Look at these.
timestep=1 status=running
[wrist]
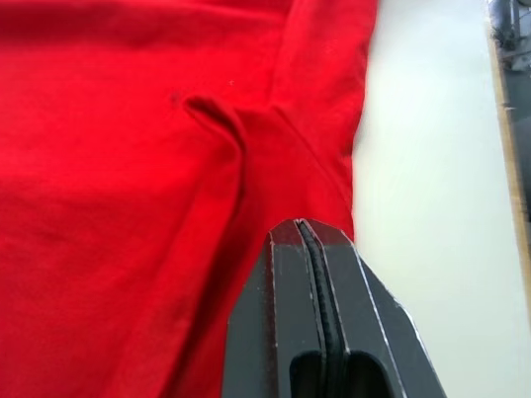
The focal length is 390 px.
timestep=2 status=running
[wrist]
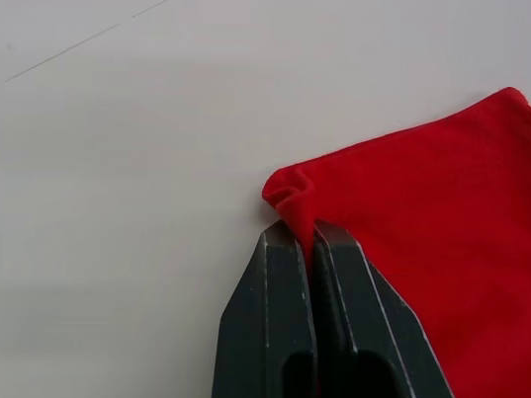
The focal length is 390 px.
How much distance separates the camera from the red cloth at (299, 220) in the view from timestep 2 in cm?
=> Approximately 8.2 cm
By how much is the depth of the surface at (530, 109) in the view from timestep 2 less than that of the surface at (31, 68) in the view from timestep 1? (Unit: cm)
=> 9.0 cm
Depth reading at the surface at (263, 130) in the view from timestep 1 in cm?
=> Approximately 15.3 cm
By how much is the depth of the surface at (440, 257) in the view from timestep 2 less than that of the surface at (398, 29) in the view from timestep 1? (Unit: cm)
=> 11.3 cm
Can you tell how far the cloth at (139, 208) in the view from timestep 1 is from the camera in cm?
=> Approximately 14.4 cm
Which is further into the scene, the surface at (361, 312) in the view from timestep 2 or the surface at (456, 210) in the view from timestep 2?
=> The surface at (456, 210) in the view from timestep 2
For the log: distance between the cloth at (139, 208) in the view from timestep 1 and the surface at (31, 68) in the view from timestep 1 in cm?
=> Approximately 12.0 cm
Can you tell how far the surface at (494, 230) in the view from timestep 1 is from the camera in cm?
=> Approximately 13.6 cm
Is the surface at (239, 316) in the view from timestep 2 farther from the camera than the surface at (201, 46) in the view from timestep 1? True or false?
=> False
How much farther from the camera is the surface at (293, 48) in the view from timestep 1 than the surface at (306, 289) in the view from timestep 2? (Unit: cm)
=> 12.0 cm
